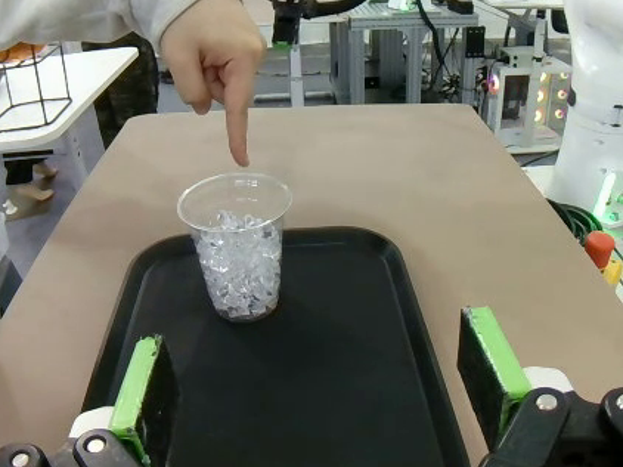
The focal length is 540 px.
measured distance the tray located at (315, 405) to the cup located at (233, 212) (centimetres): 18
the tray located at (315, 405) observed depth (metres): 0.37
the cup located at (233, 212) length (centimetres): 12
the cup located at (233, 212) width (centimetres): 7
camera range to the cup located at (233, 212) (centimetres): 46
